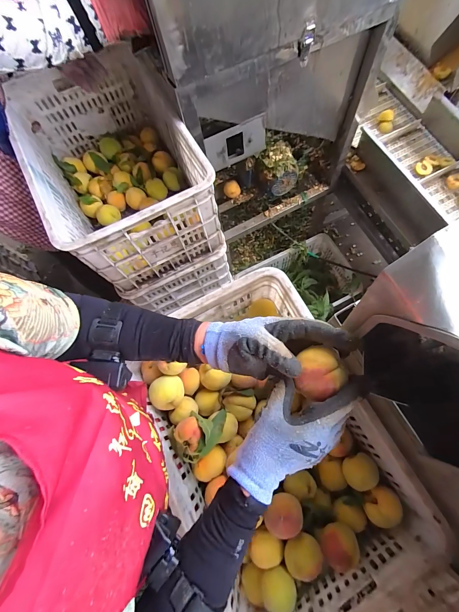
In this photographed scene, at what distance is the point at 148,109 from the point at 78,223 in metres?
0.423

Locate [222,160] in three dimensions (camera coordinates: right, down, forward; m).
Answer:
(-0.011, -0.435, 0.853)

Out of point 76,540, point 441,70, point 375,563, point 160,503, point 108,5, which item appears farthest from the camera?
point 441,70

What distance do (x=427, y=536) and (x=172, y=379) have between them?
19.54 inches

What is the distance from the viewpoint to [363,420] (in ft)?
1.443

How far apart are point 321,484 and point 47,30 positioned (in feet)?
3.109

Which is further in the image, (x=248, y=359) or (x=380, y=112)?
(x=380, y=112)

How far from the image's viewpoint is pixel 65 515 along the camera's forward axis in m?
0.200

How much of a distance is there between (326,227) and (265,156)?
2.445 ft

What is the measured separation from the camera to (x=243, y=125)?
0.785 meters

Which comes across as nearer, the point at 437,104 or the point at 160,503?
the point at 160,503

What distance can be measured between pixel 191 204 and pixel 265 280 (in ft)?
0.824

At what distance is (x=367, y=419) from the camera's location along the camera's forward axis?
16.83 inches

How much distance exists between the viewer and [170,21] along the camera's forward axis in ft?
1.614

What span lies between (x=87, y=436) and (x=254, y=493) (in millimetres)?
172

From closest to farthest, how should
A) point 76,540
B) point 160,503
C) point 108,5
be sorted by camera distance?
point 76,540, point 160,503, point 108,5

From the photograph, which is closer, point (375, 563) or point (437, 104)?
point (375, 563)

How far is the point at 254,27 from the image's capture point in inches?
21.67

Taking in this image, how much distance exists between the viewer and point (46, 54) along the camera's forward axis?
53.0cm

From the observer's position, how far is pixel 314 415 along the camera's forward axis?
280 mm

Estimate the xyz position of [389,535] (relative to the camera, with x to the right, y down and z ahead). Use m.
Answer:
(0.279, 0.398, 0.438)

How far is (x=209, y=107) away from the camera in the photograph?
67.3 centimetres

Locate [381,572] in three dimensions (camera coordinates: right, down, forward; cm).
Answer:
(23.4, 40.7, 38.5)
